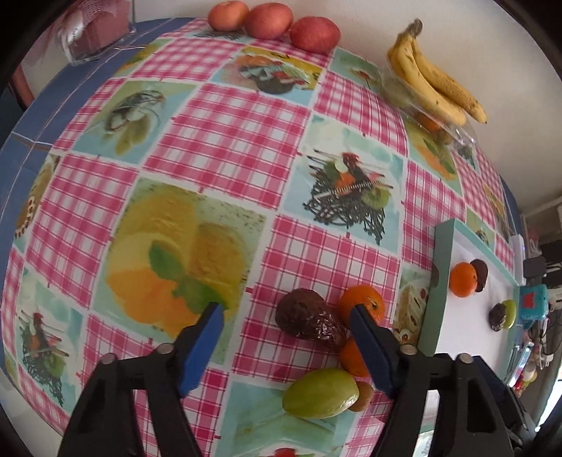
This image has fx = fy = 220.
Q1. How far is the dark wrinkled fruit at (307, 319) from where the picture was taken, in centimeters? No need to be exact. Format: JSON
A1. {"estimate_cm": 12}

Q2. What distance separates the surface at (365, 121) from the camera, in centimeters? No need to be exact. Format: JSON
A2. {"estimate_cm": 20}

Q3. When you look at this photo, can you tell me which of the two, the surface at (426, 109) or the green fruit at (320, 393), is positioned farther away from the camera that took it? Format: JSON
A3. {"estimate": "surface at (426, 109)"}

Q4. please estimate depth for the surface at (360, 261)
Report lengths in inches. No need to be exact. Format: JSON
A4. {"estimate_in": 7}

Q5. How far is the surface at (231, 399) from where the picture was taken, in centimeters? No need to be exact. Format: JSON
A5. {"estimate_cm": 12}

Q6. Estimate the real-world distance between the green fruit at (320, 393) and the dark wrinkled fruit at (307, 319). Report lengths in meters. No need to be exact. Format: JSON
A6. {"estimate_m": 0.05}

